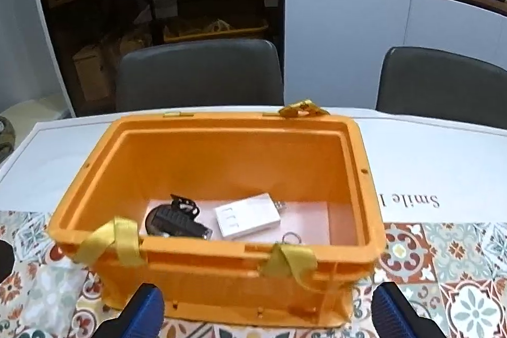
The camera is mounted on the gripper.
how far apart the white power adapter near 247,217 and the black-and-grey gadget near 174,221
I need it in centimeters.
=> 9.2 cm
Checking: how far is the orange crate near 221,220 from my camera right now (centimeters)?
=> 39.8 cm
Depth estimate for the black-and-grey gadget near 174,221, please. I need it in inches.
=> 14.2 in
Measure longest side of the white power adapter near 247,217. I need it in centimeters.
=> 7.7 cm
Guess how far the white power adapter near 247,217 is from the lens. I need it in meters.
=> 0.400 m
